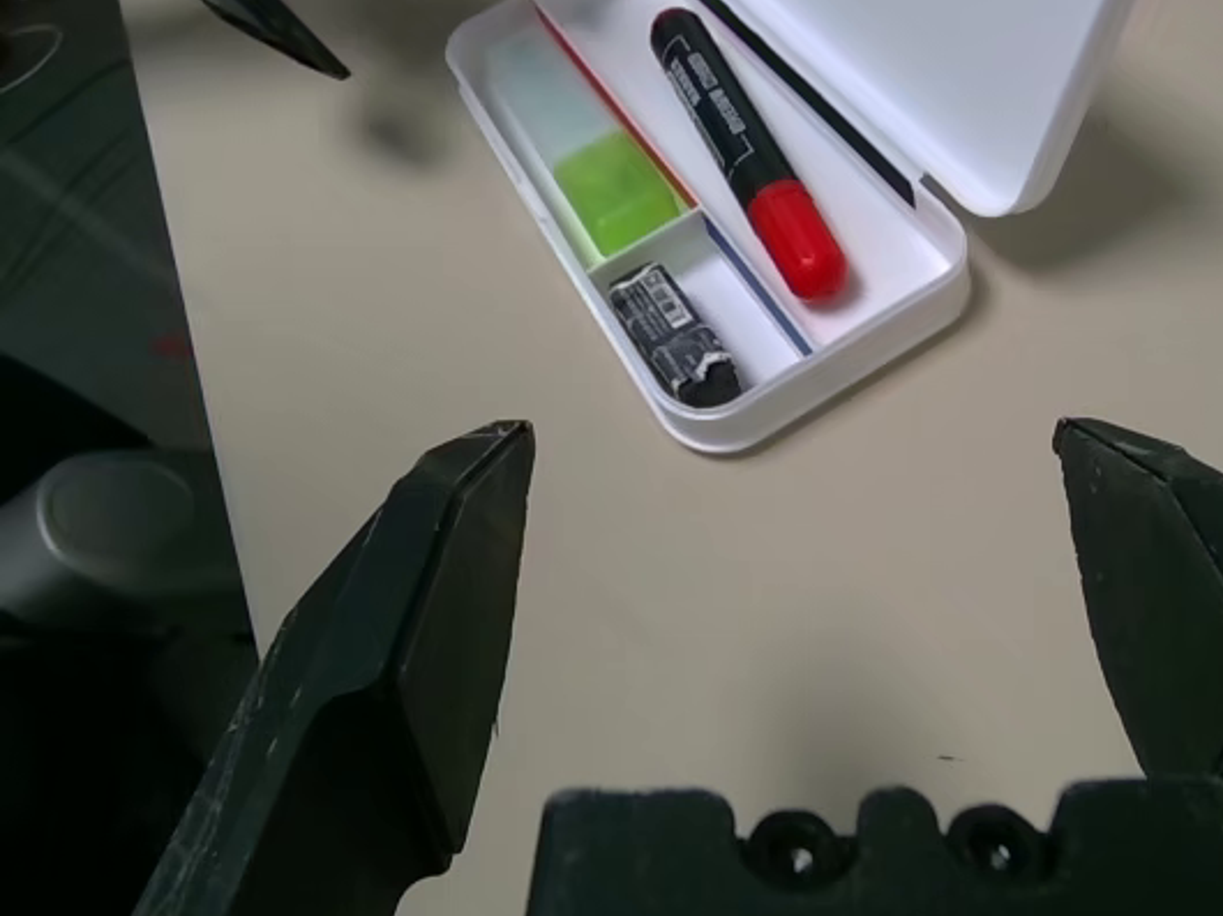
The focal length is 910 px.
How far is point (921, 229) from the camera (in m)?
0.231
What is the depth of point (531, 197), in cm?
26.6
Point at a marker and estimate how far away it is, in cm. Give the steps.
Pixel: (781, 211)
Endpoints: (724, 167), (774, 139)
Size in the image = √((774 − 724)² + (167 − 139)²) = 57 px
True size ≈ 1.6 cm
Distance from the camera = focal length × true size / size in the image = 910 × 1.6 / 57 = 25.5 cm
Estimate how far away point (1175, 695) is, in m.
0.090
